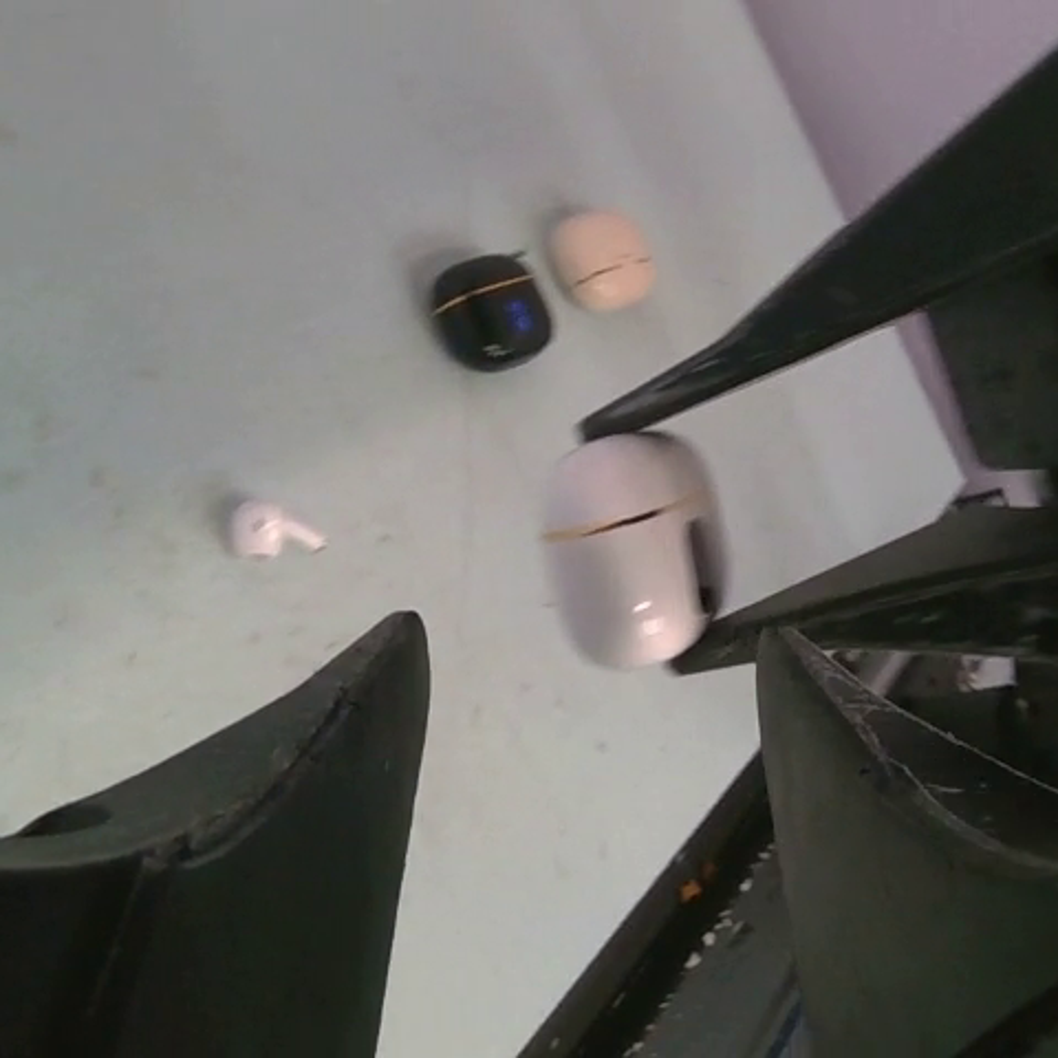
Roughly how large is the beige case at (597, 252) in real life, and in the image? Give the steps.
True size ≈ 4.7 cm
Opposite edges: (586, 210), (613, 310)
Apparent size = √((613 − 586)² + (310 − 210)²) = 104 px
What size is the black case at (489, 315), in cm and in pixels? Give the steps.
True size ≈ 4.5 cm
Opposite edges: (466, 258), (509, 366)
Apparent size = √((509 − 466)² + (366 − 258)²) = 116 px
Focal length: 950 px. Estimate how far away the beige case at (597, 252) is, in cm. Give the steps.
Distance from the camera = focal length × true size / apparent size = 950 × 4.7 / 104 = 42.9 cm
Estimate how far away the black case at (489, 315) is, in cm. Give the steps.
Distance from the camera = focal length × true size / apparent size = 950 × 4.5 / 116 = 36.9 cm
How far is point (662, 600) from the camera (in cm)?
17.4
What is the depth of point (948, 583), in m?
0.157
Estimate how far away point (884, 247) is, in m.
0.147
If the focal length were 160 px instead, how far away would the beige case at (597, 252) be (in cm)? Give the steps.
Distance from the camera = focal length × true size / apparent size = 160 × 4.7 / 104 = 7.2 cm
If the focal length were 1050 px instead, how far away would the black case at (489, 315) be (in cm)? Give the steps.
Distance from the camera = focal length × true size / apparent size = 1050 × 4.5 / 116 = 40.7 cm
